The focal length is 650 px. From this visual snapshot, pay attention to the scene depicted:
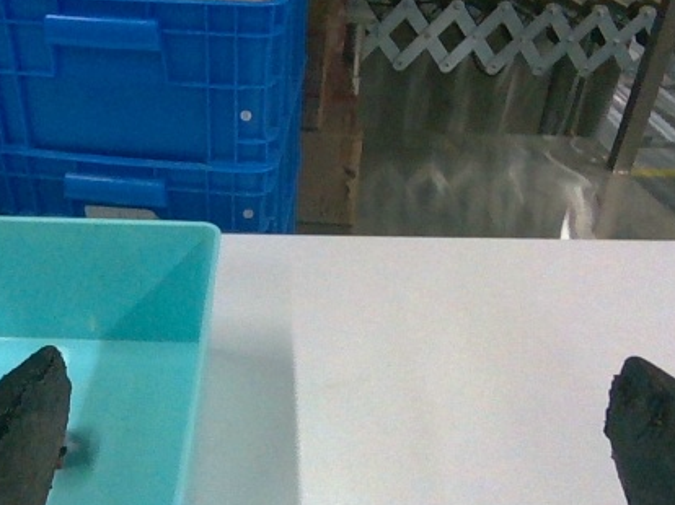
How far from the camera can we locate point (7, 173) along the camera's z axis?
2.104 feet

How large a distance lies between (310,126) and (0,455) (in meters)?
1.01

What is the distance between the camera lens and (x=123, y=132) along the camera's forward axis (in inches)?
24.47

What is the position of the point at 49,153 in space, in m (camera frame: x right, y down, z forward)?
(-0.289, -0.099, 0.628)

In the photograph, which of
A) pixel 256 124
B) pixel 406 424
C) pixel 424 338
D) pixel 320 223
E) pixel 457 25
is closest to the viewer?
pixel 406 424

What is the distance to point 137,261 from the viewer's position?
43.6 centimetres

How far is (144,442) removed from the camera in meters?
0.40

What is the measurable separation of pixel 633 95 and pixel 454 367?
110.6 centimetres

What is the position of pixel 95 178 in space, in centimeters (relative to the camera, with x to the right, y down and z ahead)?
(-24.2, -7.4, 63.1)

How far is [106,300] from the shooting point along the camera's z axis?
44.9 cm

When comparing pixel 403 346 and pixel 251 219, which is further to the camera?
pixel 251 219

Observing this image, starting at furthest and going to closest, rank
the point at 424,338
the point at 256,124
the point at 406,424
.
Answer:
the point at 256,124 → the point at 424,338 → the point at 406,424

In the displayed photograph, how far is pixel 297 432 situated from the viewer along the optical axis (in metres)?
0.42

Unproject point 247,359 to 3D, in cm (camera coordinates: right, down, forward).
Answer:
(-6.7, 7.8, 47.4)

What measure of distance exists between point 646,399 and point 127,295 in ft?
1.31

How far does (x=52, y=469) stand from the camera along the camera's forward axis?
3.60 inches

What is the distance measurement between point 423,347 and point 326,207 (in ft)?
2.11

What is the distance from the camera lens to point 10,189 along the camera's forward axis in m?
0.65

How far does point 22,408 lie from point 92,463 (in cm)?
33.2

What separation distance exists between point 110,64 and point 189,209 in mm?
162

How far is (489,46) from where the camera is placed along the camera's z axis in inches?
62.03

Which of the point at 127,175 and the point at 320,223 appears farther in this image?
the point at 320,223

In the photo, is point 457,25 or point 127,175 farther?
point 457,25
